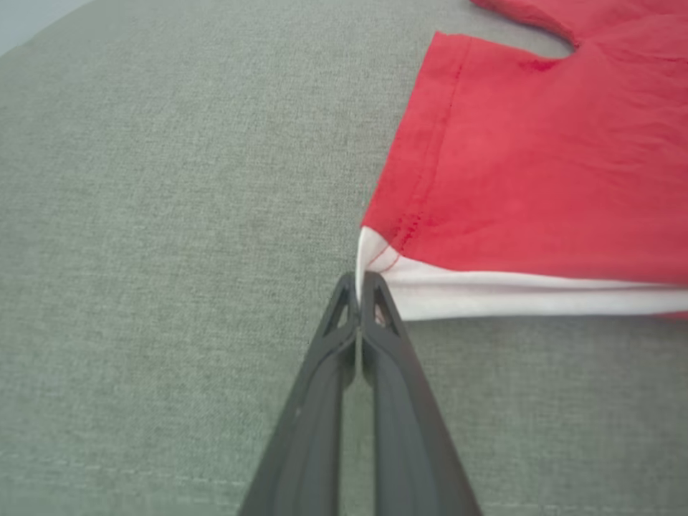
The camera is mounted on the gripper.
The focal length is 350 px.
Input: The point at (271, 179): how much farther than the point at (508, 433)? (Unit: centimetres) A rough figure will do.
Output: 5
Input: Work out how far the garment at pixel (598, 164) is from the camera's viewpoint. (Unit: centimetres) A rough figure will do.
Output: 15
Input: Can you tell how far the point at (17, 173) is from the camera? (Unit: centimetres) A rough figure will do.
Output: 17
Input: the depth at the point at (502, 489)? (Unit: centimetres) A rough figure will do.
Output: 10
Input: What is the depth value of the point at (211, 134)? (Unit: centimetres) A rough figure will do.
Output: 18
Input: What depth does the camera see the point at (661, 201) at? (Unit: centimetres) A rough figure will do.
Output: 14
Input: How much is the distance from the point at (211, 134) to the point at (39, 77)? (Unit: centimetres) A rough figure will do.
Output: 16
